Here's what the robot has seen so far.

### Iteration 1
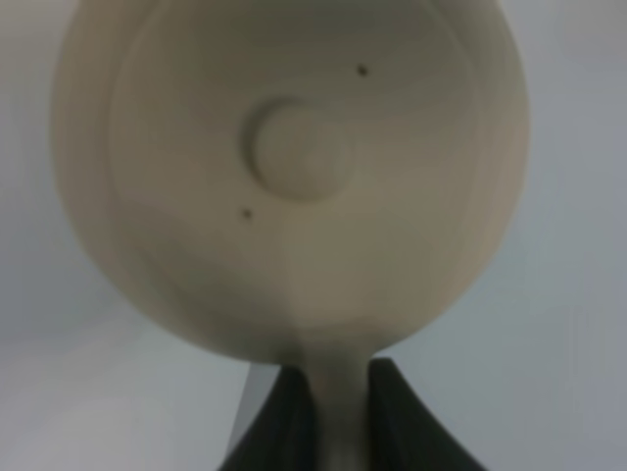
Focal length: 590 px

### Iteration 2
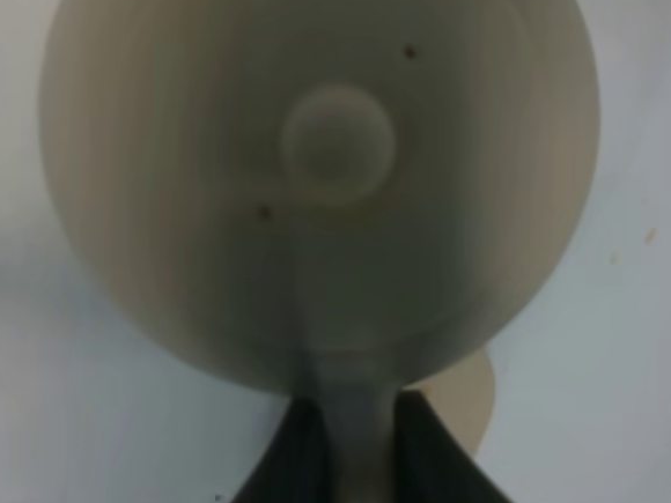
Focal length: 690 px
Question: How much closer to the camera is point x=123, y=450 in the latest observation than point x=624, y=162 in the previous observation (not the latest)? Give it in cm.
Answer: 7.6 cm

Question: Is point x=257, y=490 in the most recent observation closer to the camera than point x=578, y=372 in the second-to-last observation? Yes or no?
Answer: yes

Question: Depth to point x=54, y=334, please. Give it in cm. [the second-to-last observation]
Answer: around 21.2 cm

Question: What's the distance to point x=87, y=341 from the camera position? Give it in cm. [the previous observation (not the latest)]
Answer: around 22.5 cm

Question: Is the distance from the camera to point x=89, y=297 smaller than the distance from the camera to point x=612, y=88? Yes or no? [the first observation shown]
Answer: yes

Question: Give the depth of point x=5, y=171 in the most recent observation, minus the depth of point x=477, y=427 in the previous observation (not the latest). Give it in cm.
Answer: -15.3 cm

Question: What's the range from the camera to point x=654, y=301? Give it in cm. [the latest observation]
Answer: around 37.4 cm

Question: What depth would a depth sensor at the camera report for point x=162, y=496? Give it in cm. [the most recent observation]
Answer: around 24.1 cm

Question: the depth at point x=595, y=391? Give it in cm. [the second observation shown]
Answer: around 38.1 cm

